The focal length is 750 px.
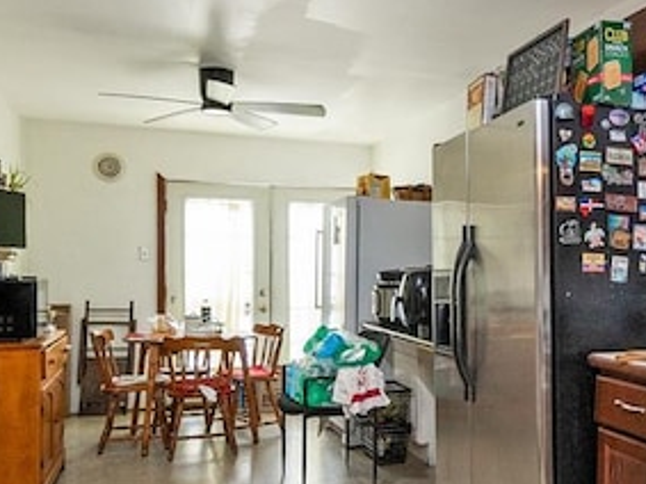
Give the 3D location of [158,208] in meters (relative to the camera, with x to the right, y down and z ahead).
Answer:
(-1.42, -0.30, 6.96)

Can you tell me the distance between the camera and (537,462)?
247cm

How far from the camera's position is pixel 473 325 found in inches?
113

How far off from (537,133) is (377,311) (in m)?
2.55

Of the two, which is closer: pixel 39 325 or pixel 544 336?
pixel 544 336

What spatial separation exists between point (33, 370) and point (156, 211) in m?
3.10

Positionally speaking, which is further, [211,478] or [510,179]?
[211,478]

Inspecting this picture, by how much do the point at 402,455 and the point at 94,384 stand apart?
3.03 meters

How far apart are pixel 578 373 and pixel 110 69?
3.64m

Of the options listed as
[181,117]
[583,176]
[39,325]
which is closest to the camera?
[583,176]

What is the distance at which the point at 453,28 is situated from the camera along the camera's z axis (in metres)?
3.86

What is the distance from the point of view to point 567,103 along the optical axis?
2.42m

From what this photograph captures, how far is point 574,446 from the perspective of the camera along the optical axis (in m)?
2.47

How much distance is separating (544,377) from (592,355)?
18 cm

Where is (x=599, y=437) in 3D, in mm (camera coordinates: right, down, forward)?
(924, 651, 2420)

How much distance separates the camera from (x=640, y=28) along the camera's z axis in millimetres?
2775

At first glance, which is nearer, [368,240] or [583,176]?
[583,176]

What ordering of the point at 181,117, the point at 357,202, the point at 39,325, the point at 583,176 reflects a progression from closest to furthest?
the point at 583,176
the point at 39,325
the point at 357,202
the point at 181,117

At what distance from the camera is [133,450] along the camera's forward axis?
5.24m

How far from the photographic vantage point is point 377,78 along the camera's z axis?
4.97 m

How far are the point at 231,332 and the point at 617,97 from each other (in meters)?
5.09

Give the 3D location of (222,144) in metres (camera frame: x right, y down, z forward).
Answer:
(-0.89, -0.90, 7.13)

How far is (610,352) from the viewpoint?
8.17 feet
